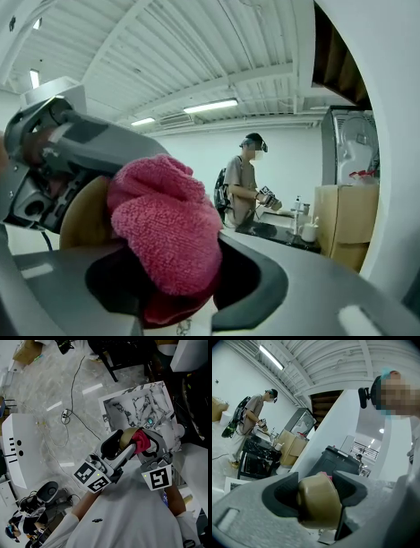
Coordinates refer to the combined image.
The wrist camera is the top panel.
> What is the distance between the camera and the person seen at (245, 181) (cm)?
126.7 centimeters
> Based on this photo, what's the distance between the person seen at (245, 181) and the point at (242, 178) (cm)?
3.7 centimeters
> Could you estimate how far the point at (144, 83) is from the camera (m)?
2.430 meters
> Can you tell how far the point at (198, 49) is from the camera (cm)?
161.9 centimeters
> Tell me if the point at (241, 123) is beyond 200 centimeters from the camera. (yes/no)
yes
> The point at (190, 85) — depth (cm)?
251.4 centimeters
